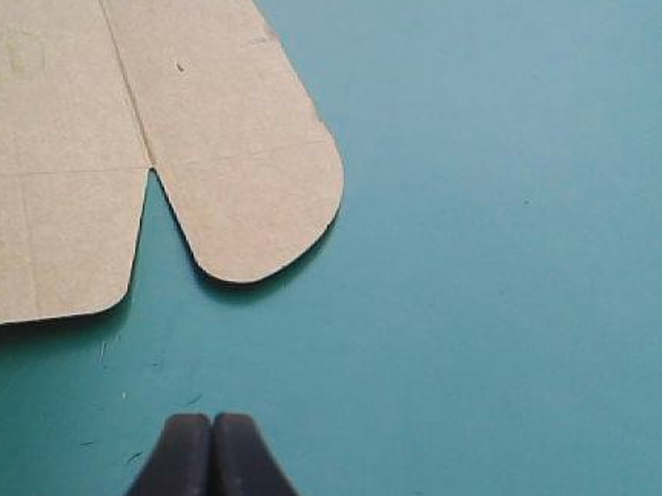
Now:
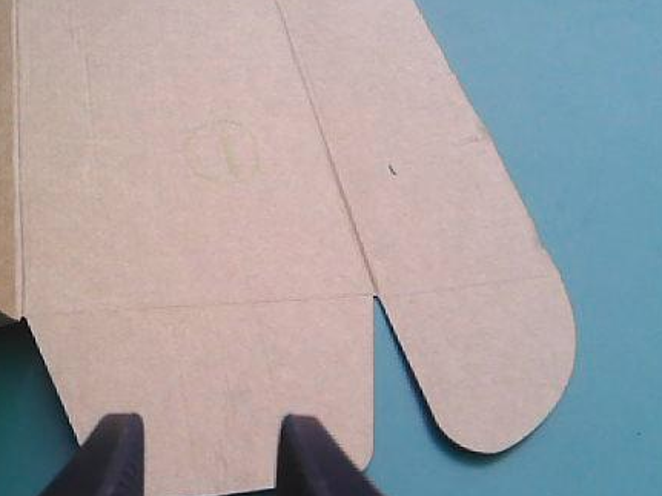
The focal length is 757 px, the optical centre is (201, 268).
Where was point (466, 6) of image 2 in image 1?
out of view
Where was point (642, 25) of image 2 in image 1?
out of view
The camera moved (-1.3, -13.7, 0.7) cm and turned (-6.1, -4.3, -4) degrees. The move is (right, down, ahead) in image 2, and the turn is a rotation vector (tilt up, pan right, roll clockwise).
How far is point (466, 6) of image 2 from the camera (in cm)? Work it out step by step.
Match in image 1: out of view, so can't triangulate
Estimated depth ≈ 55.4 cm
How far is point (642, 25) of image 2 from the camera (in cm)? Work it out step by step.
Match in image 1: out of view, so can't triangulate
Estimated depth ≈ 54.0 cm
